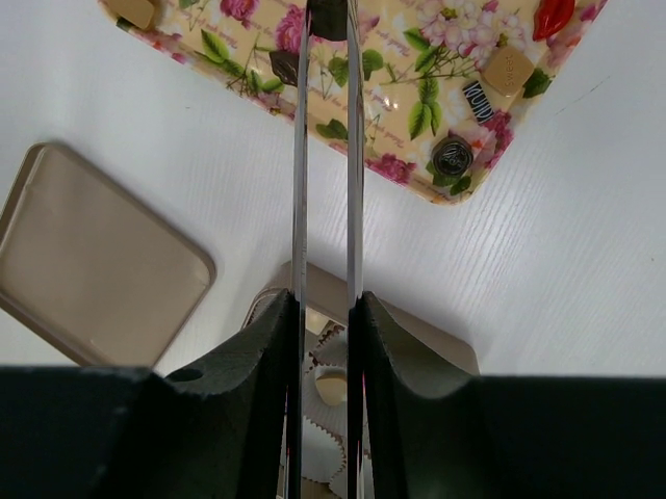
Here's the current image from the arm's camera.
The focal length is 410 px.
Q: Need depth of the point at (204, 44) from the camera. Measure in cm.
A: 28.5 cm
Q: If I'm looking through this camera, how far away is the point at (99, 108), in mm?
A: 318 mm
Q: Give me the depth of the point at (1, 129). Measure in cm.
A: 33.8 cm
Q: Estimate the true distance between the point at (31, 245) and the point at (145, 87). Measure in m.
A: 0.194 m
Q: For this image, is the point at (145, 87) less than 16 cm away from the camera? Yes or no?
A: No
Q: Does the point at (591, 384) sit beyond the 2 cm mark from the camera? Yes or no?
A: Yes
